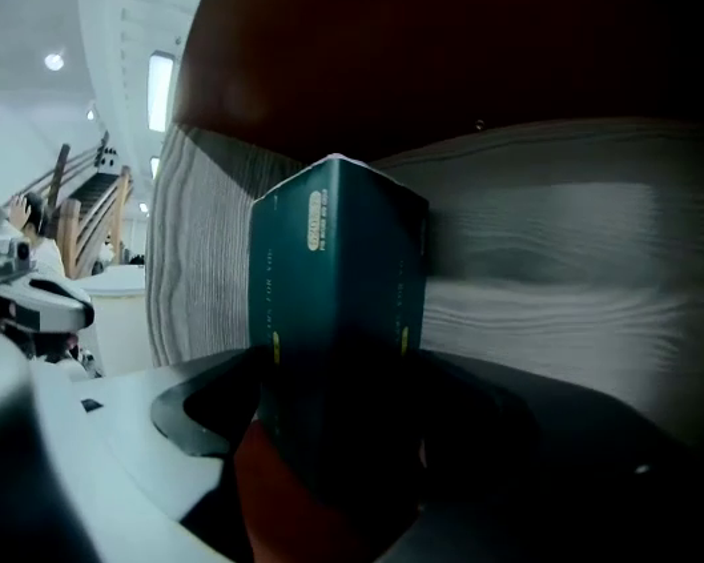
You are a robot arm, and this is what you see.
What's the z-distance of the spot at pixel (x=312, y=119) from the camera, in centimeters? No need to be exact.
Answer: About 9cm.
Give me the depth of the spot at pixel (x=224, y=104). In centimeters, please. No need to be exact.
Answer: About 7cm.
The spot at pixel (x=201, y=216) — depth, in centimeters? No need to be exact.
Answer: About 10cm.
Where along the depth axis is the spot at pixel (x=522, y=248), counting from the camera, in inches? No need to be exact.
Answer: About 3in.
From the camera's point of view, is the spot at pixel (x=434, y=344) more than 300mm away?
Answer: No.
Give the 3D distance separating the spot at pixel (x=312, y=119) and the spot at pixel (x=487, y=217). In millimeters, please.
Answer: About 108mm.
